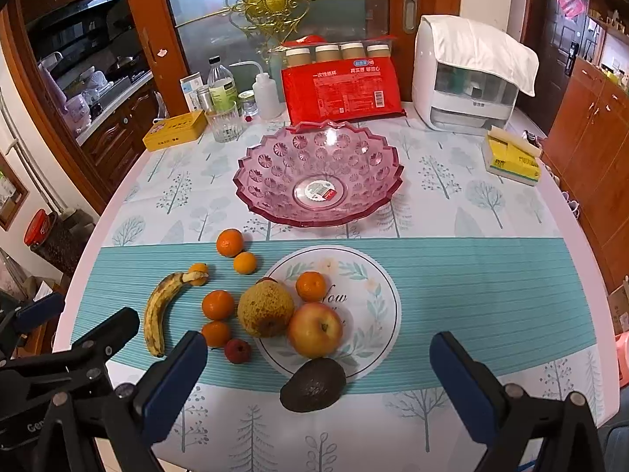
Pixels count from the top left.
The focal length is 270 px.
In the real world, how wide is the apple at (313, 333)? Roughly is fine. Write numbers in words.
six centimetres
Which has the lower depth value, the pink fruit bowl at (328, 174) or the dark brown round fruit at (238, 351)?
the dark brown round fruit
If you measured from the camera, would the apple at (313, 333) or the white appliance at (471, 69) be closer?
the apple
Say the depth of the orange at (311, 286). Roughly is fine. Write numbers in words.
thirty-four centimetres
